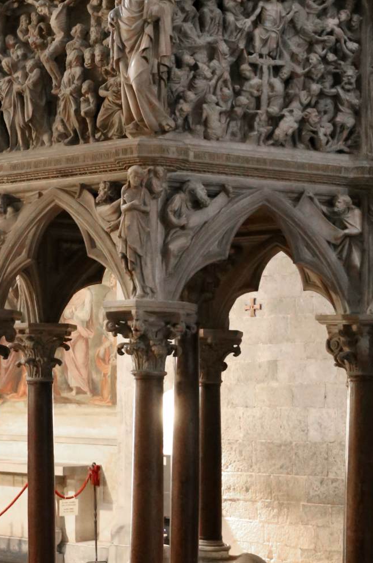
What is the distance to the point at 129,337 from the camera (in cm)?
633

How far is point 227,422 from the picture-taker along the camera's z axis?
11933 mm

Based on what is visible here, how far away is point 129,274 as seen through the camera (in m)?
6.29

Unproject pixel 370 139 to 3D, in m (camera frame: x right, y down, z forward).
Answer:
(1.03, -0.80, 6.91)

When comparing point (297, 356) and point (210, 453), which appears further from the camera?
point (297, 356)

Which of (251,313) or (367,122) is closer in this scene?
(367,122)

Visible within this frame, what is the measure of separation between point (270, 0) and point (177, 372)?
2550 mm

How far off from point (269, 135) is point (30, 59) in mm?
1419

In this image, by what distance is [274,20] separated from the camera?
669cm

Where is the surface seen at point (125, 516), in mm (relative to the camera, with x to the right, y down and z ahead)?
(-628, 2411, 12418)

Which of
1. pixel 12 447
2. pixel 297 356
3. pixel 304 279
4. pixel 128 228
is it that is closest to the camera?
pixel 128 228

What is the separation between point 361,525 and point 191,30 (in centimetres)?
306

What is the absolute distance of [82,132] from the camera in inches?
262

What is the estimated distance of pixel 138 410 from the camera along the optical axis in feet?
20.6

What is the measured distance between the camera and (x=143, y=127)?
626 centimetres

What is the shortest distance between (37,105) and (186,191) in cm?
109

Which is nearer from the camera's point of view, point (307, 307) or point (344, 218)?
point (344, 218)

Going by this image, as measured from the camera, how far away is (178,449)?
7971 mm

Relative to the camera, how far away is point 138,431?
6.31 metres

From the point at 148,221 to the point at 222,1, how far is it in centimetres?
130

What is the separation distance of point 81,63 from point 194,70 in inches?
25.4

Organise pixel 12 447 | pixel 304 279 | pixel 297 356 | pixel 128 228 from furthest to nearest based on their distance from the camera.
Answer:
pixel 12 447 > pixel 297 356 > pixel 304 279 > pixel 128 228

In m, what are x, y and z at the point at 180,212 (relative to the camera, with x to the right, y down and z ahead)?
(-0.03, -0.36, 6.34)
